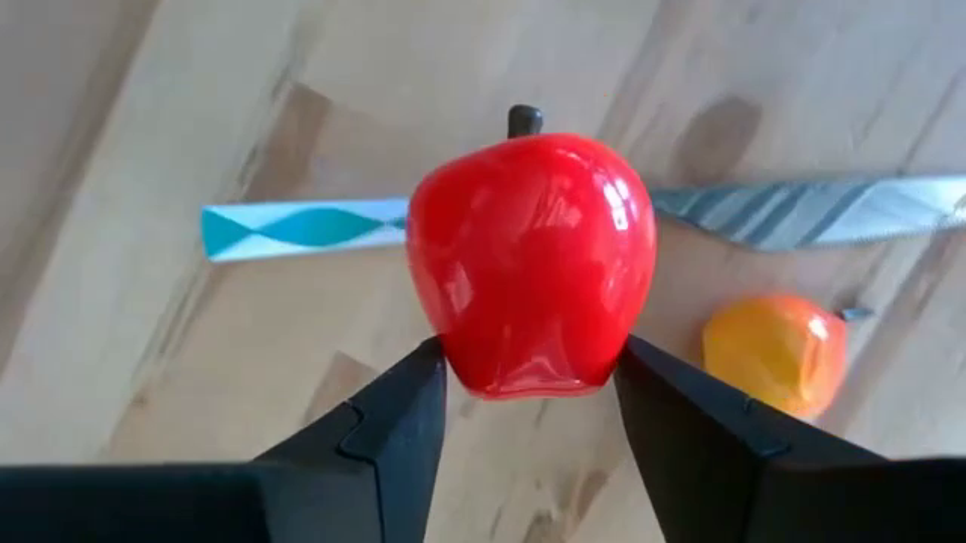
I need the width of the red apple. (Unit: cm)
4.7 centimeters
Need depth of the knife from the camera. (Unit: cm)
13.4 centimeters
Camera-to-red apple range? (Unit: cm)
8.5 centimeters
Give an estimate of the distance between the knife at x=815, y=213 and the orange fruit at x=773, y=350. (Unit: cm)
4.7 centimeters
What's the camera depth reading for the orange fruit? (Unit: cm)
11.4 centimeters
